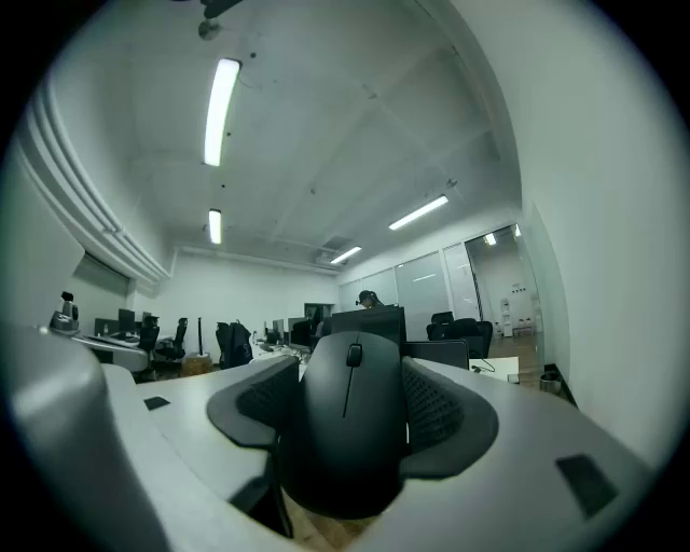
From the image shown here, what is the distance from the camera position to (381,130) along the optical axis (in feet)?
7.189

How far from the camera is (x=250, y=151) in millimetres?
2163

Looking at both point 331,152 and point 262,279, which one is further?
point 262,279

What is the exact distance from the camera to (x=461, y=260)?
10.530ft

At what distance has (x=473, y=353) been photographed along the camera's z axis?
1385 millimetres

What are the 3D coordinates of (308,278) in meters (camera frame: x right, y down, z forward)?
(-1.592, 0.002, 6.463)

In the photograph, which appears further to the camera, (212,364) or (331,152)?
(212,364)

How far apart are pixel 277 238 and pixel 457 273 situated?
16.729 ft

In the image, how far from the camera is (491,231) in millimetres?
2745

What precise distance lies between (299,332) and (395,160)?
3752mm

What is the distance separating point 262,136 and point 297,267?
442.8cm

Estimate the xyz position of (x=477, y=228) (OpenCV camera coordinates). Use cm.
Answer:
(283.4, -112.0, 299.1)

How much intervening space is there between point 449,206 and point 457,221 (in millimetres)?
495

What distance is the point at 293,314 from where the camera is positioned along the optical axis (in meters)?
5.811

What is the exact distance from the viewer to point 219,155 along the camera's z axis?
1495mm

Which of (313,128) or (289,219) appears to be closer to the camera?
(313,128)

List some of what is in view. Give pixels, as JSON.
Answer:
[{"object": "black mouse", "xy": [347, 423]}]

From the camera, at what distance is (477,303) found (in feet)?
9.338
